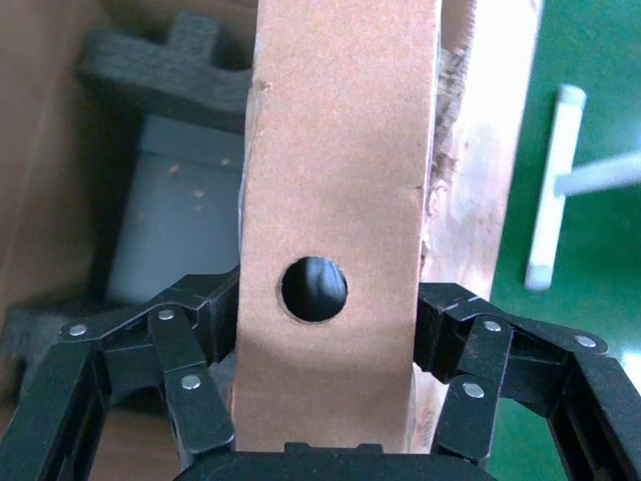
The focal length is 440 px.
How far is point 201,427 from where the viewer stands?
7.5cm

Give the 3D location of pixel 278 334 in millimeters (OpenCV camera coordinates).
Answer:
(-12, 26, 120)

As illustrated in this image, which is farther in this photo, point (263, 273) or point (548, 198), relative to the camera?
point (548, 198)

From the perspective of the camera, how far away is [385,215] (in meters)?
0.12

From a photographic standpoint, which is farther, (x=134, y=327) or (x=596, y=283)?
(x=596, y=283)

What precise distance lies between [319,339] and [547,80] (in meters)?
0.49

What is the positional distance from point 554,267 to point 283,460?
515 mm

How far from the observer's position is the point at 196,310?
4.40 inches

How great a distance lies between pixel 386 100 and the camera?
0.12m

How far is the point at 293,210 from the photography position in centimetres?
12.1

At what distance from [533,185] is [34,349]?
0.53 meters

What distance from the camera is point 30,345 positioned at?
1.206 ft

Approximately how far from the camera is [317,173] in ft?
0.40

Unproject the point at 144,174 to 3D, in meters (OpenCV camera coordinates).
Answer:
(-0.173, -0.065, 0.418)

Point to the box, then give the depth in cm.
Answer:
[340, 170], 12.1 cm

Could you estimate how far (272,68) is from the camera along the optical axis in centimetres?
12.1

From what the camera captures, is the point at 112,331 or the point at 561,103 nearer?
the point at 112,331

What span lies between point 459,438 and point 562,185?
0.49m
